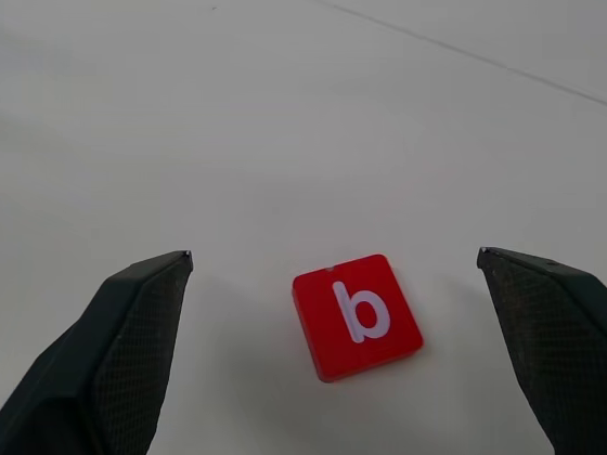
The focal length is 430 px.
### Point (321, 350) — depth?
Around 120 millimetres.

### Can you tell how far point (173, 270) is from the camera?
Around 89 millimetres.

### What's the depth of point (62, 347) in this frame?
Around 61 millimetres.

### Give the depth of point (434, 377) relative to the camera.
Around 126 millimetres.

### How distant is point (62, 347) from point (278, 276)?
Around 83 millimetres.

